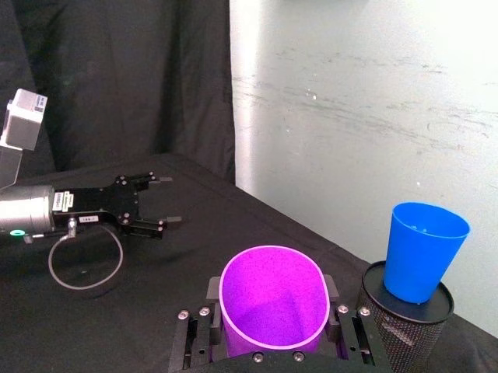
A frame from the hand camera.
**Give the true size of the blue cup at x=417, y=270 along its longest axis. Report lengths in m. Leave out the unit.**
0.095

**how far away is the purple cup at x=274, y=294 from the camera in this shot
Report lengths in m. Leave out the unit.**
0.170

